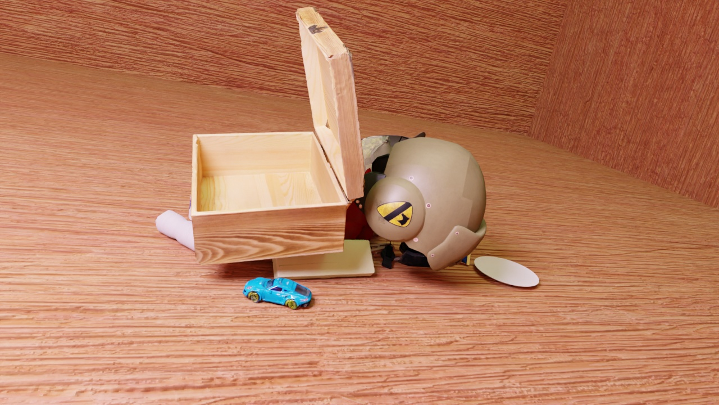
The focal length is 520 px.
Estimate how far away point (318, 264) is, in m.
0.89
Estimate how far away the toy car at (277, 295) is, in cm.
79.3
